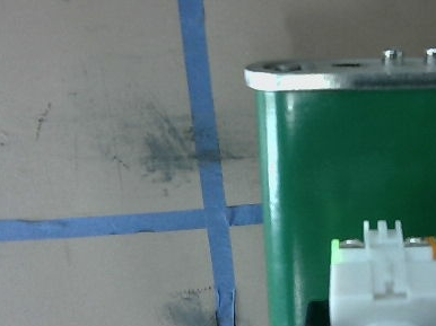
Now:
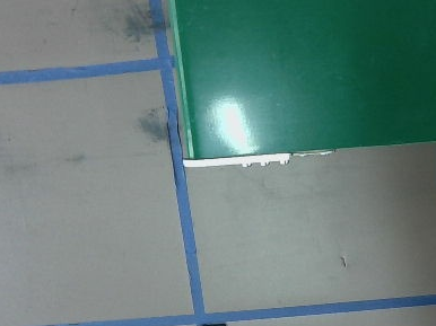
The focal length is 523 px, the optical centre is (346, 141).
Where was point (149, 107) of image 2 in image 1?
[185, 288]
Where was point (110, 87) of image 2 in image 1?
[113, 254]
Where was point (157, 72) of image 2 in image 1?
[201, 233]
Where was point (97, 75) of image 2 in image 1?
[90, 234]
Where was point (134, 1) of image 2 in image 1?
[163, 111]
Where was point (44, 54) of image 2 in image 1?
out of view
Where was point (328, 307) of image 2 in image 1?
out of view
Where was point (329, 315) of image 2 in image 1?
out of view
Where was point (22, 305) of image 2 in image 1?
out of view
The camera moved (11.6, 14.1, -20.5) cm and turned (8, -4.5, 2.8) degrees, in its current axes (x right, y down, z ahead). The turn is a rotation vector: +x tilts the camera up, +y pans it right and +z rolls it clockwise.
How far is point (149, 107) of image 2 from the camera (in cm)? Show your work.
Match in image 1: (185, 288)
Lens distortion: small
With the camera's turn undone = (185, 288) rotated by (-8, 4.5, -2.8) degrees = (231, 374)
Disparity in y = 374 - 107 = 267 px
Pixels from centre = 374 - 141 = 233 px
Depth = (focal length * move down - pixels from centre * move ahead) / disparity = (523 * 14.1 - 233 * (-20.5)) / 267 = (7374.3 - (-4776.5)) / 267 = 12150.8 / 267 = 45.5 cm
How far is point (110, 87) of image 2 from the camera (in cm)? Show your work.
Match in image 1: (113, 254)
Lens distortion: small
With the camera's turn undone = (113, 254) rotated by (-8, 4.5, -2.8) degrees = (160, 339)
Disparity in y = 339 - 87 = 252 px
Pixels from centre = 339 - 141 = 198 px
Depth = (focal length * move down - pixels from centre * move ahead) / disparity = (523 * 14.1 - 198 * (-20.5)) / 252 = (7374.3 - (-4059)) / 252 = 11433.3 / 252 = 45.4 cm
